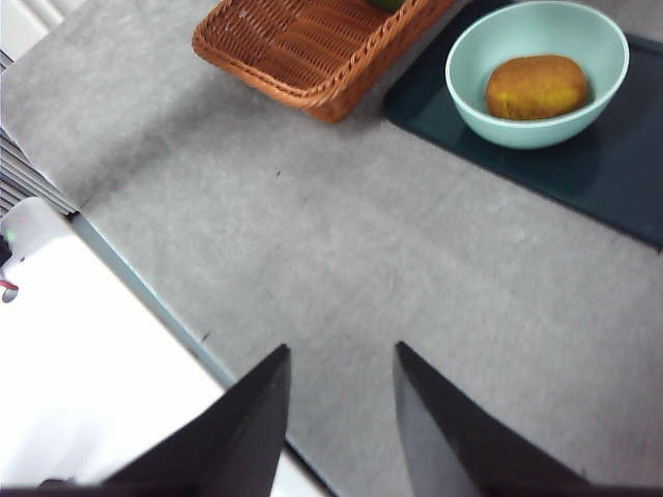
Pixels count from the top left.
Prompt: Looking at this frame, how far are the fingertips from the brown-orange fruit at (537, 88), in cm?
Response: 28.8 cm

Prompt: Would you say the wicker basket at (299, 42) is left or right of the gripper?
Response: left

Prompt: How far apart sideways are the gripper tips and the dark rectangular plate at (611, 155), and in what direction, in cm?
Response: right: 19.8 cm

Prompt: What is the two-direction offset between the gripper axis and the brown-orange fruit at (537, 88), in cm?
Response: right: 13.9 cm, up: 5.7 cm

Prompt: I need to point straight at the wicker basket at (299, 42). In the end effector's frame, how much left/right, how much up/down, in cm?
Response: left: 4.2 cm, up: 9.4 cm

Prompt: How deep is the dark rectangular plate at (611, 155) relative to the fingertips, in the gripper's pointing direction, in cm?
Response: 23.9 cm

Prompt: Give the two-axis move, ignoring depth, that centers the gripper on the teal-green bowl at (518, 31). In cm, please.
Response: right: 14.0 cm, up: 9.7 cm

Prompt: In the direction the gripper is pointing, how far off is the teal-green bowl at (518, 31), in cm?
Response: 30.0 cm

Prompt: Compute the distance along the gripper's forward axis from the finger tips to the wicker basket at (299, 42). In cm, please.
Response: 43.0 cm

